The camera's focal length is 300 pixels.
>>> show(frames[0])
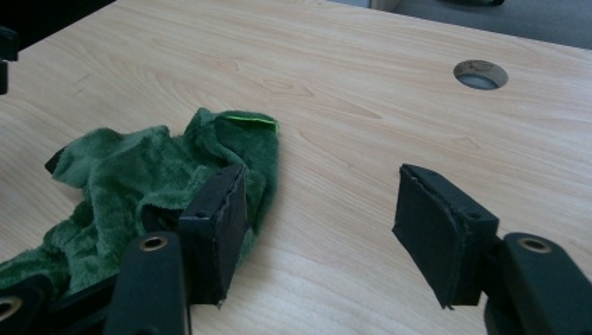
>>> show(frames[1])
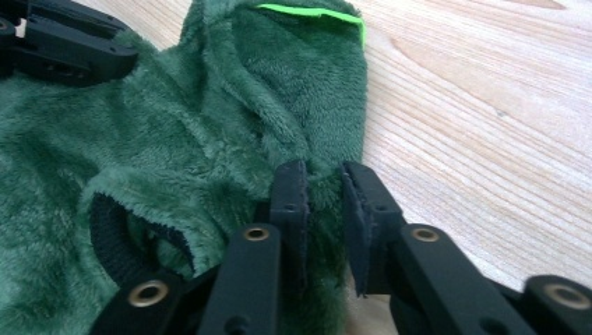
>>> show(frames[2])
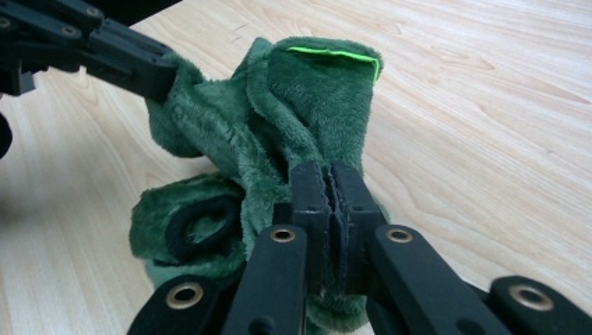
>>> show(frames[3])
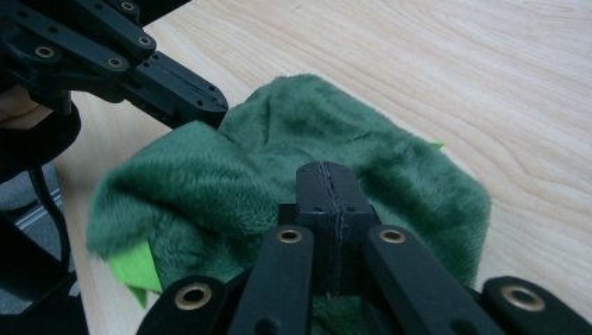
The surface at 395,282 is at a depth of 0.055 m.
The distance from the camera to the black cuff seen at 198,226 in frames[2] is 0.174 m.
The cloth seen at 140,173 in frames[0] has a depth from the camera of 0.227 m.
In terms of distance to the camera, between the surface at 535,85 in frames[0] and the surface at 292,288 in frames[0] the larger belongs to the surface at 535,85 in frames[0].
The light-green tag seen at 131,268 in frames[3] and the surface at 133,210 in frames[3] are 0.018 m apart.
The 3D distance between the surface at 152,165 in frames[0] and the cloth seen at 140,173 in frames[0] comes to 0.011 m.
